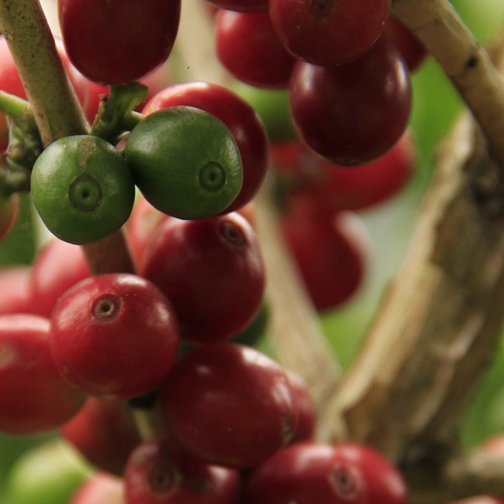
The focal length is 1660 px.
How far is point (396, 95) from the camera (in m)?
0.188
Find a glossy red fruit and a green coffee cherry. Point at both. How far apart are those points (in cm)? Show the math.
Glossy red fruit: at (119, 11), depth ~ 17.8 cm
Green coffee cherry: at (185, 162), depth ~ 17.3 cm
Difference in the image plane ~ 1.8 cm
Depth difference = 17.8 - 17.3 = 0.5 cm
Straight-line distance = sqrt(difference in the image plane**2 + depth difference**2) = sqrt(1.8**2 + 0.5**2) = 1.9 cm
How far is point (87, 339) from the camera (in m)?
0.184
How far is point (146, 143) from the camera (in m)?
0.176
